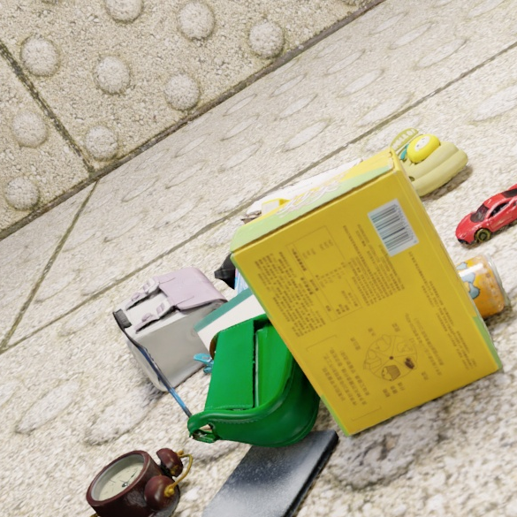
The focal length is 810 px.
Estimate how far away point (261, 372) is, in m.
0.749
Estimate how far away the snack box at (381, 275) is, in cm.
70.5
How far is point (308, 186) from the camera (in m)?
1.008
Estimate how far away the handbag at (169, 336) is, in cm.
111.4
